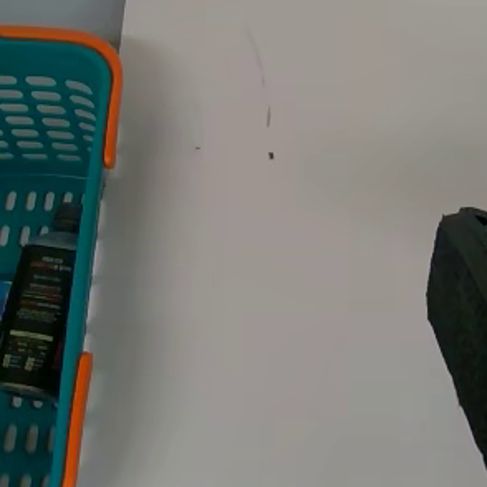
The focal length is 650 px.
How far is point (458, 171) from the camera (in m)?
0.500
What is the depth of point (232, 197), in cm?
48.8
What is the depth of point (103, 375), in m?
0.428
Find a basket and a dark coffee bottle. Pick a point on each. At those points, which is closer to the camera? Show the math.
Basket: pixel (106, 123), depth ≈ 44.2 cm
Dark coffee bottle: pixel (35, 315), depth ≈ 51.7 cm
Compare the depths: 44.2 < 51.7
Closer to the camera: basket
